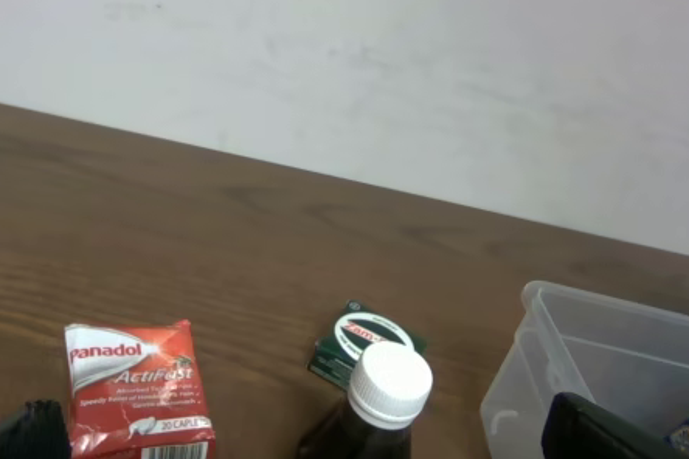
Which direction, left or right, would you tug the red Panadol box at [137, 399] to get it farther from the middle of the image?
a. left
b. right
a
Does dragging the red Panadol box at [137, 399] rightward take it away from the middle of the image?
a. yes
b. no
b
